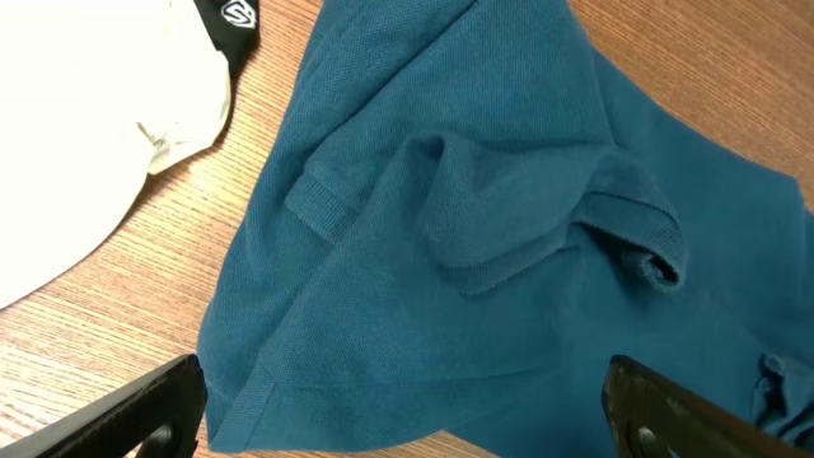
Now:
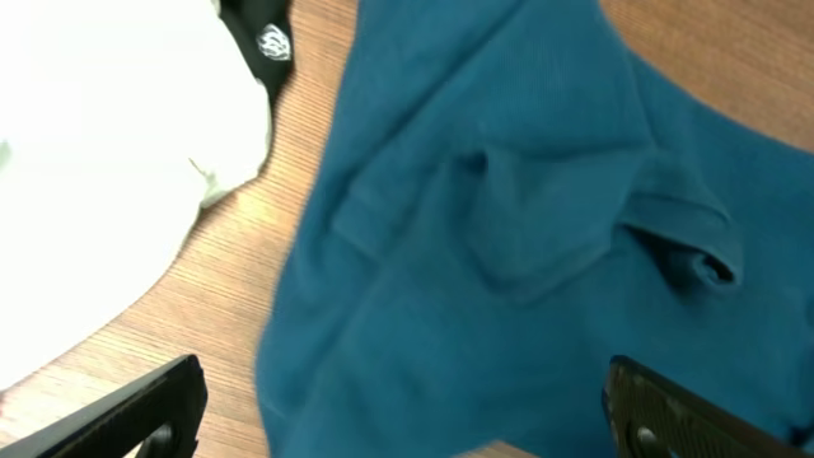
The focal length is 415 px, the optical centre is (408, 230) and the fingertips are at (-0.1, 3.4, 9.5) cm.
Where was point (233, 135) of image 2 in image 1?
[188, 101]
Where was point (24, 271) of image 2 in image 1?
out of view
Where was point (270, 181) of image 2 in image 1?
[225, 151]
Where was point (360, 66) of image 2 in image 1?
[324, 42]
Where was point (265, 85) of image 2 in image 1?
[225, 53]
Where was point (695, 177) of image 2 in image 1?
[649, 179]
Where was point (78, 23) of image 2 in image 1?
out of view
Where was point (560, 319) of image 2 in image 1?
[512, 313]
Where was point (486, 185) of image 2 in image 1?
[442, 171]
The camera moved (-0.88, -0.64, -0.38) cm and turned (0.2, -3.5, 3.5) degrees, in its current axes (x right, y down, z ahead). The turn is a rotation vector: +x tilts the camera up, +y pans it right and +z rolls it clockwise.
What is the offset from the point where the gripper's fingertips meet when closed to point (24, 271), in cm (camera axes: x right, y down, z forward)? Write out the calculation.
Match in image 1: out of view, so can't triangulate
Estimated depth ≈ 18.5 cm
Right of the camera ≈ -17.4 cm
Down from the camera ≈ 1.9 cm
Offset = (right, down, depth) - fingertips = (-17.4, 1.9, 18.5) - (-0.1, 3.4, 9.5) = (-17.3, -1.5, 9.0) cm
Between the fingers? no
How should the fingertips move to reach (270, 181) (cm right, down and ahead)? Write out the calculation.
Match in image 1: (225, 151)
Lens distortion: small
Without the rotation = (225, 151) rotated by (-0.2, 3.5, -3.5) degrees = (250, 165)
Parallax in x = 250 - 270 = -20 px
Pixels from centre = 250 - 408 = -158 px
Depth = (focal length * move right - pixels from centre * move ahead) / parallax = (415 * (-0.88) - (-158) * (-0.38)) / (-20) = (-365.2 - 60.04) / (-20) = -425.24 / (-20) = 21.3 cm
Right of the camera = (x - centre x) * depth / focal length = (270 - 408) * 21.3 / 415 = -7.1 cm
Down from the camera = (y - centre y) * depth / focal length = (181 - 230) * 21.3 / 415 = -2.5 cm
Offset = (right, down, depth) - fingertips = (-7.1, -2.5, 21.3) - (-0.1, 3.4, 9.5) = (-7.0, -5.9, 11.8) cm
Between the fingers? no
